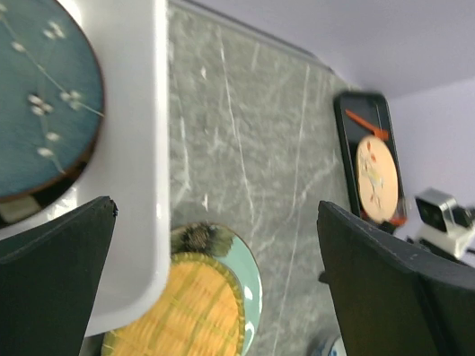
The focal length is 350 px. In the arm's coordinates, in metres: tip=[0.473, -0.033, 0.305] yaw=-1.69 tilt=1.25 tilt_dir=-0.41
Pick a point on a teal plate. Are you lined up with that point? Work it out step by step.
Teal plate: at (217, 241)
Spot straight below the gripper: (40, 233)
Error right in the image ≈ 0.190 m
Error up in the image ≈ -0.002 m
Image right, in the arm's axes = (cos(yaw), sin(yaw)) = (cos(-1.69), sin(-1.69)) = (-0.119, -0.993)
Image up, in the arm's axes = (-sin(yaw), cos(yaw)) = (0.993, -0.119)
Move = error right · image right + error up · image up = 0.190 · (-0.119, -0.993) + (-0.002) · (0.993, -0.119) = (-0.025, -0.188) m
Target = tip + move = (0.473, -0.033) + (-0.025, -0.188) = (0.448, -0.221) m
Distance to move = √((-0.025)² + (-0.188)²) = 0.190 m
Lined up (within 0.02 m)? 0.190 ≥ 0.02, so no
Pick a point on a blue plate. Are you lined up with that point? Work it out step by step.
Blue plate: at (24, 82)
Spot straight below the gripper: (40, 233)
Error right in the image ≈ -0.050 m
Error up in the image ≈ 0.119 m
Image right, in the arm's axes = (cos(yaw), sin(yaw)) = (cos(-1.69), sin(-1.69)) = (-0.119, -0.993)
Image up, in the arm's axes = (-sin(yaw), cos(yaw)) = (0.993, -0.119)
Move = error right · image right + error up · image up = -0.050 · (-0.119, -0.993) + 0.119 · (0.993, -0.119) = (0.124, 0.035) m
Target = tip + move = (0.473, -0.033) + (0.124, 0.035) = (0.597, 0.002) m
Distance to move = √(0.124² + 0.035²) = 0.129 m
Lined up (within 0.02 m)? 0.129 ≥ 0.02, so no
